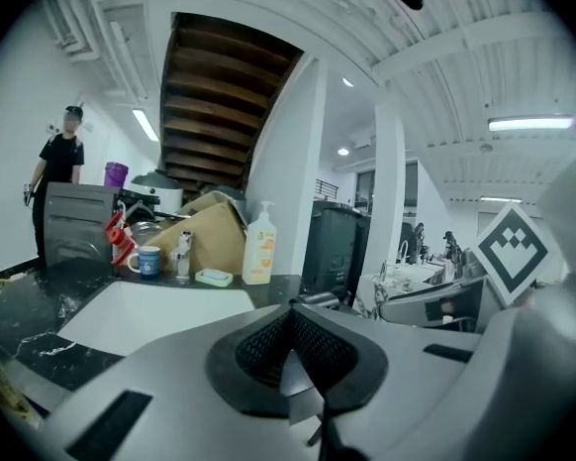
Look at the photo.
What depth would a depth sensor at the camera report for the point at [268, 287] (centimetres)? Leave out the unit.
52.2

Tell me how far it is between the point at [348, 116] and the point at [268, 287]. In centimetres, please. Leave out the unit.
369.3

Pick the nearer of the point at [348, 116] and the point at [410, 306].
point at [410, 306]

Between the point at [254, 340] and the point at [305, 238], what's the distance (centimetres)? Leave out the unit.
93.4

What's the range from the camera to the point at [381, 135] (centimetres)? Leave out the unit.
128.2

